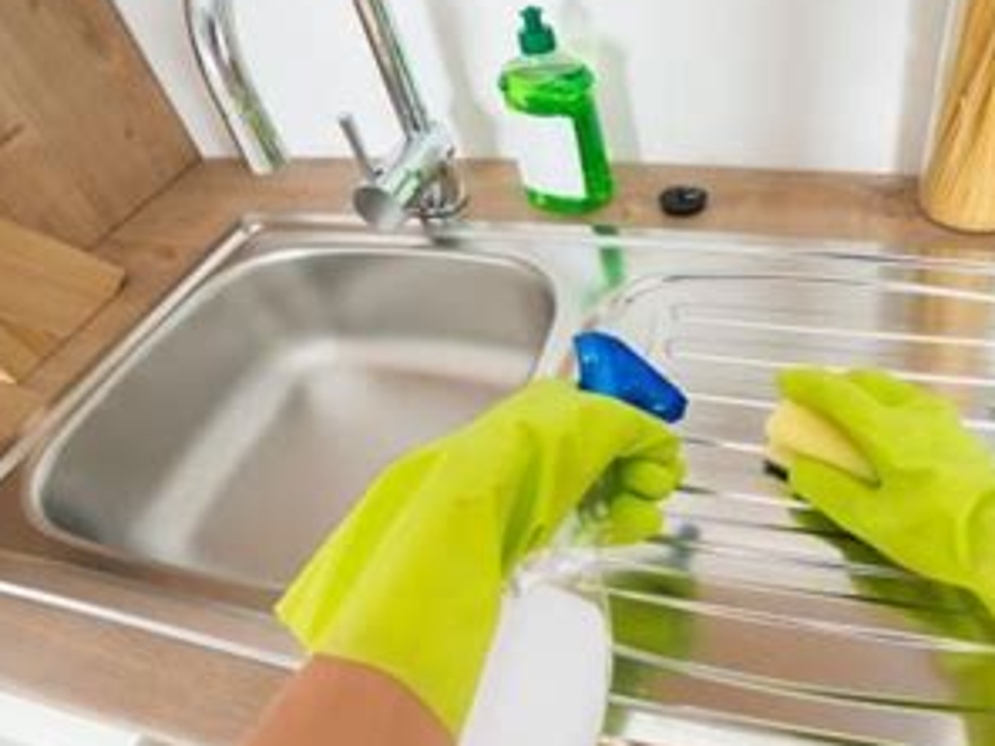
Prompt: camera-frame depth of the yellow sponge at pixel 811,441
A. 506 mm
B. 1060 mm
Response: A.

